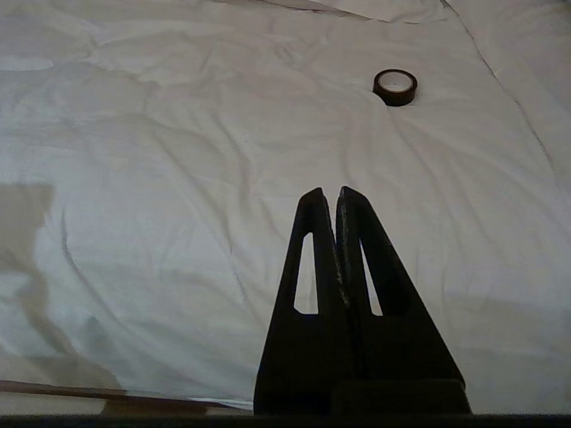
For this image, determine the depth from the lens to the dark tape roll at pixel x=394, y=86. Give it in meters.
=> 0.468
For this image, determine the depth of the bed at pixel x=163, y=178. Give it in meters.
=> 0.369
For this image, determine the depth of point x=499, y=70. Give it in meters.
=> 0.477
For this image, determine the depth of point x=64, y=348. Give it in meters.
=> 0.396
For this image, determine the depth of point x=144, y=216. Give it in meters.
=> 0.345
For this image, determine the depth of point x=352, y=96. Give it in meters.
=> 0.466
